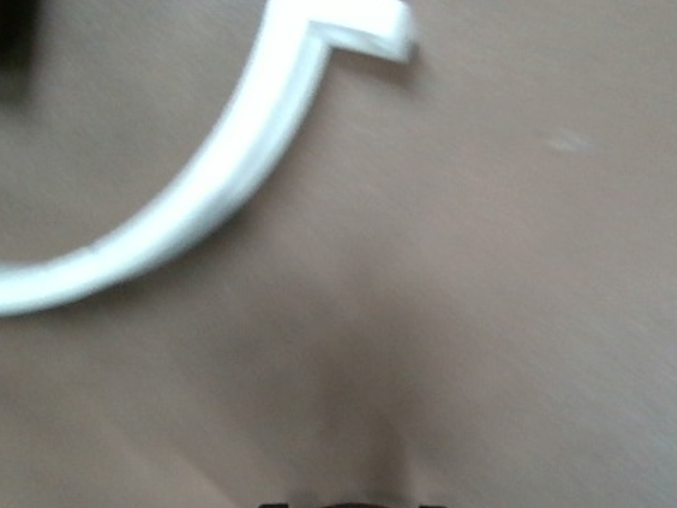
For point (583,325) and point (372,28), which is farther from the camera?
Point (583,325).
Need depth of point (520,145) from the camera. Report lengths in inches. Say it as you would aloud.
Six inches.
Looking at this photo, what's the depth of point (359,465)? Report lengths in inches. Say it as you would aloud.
Seven inches.
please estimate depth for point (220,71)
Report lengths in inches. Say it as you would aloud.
Six inches.
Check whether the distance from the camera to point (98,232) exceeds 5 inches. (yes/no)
Yes.
